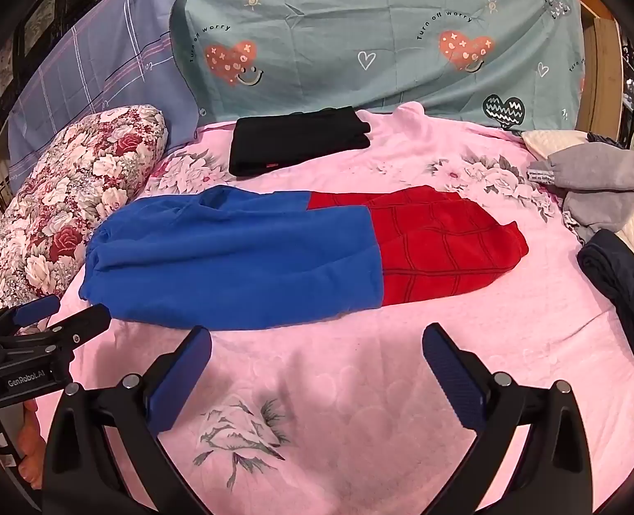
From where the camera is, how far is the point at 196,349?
9.4 centimetres

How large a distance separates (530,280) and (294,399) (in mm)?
297

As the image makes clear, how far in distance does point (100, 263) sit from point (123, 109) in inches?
18.17

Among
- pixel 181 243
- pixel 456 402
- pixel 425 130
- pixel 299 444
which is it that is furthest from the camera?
pixel 425 130

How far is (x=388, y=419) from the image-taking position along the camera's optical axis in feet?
0.521

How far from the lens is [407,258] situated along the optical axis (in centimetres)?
23.7

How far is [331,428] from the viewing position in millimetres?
158

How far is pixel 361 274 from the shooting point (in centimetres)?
23.0

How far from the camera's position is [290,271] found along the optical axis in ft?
0.873

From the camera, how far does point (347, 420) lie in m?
0.162

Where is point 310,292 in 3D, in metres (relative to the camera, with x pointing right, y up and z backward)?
(-0.006, -0.032, -0.228)

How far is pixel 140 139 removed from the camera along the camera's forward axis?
17.53 inches

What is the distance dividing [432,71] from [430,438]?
67.8 centimetres

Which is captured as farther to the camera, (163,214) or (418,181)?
(418,181)

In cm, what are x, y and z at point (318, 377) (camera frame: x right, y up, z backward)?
(0.1, -9.9, -19.4)

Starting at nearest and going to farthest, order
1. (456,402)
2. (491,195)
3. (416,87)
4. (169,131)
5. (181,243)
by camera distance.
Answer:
(456,402) → (181,243) → (491,195) → (416,87) → (169,131)

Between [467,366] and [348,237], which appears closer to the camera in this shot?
[467,366]

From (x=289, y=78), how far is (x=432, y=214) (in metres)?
0.496

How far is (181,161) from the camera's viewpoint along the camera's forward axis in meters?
0.490

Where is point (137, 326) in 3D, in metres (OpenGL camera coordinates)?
(-0.212, -0.083, -0.237)

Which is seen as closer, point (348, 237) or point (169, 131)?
point (348, 237)

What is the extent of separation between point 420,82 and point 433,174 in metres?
0.289

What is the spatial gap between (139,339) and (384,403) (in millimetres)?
261
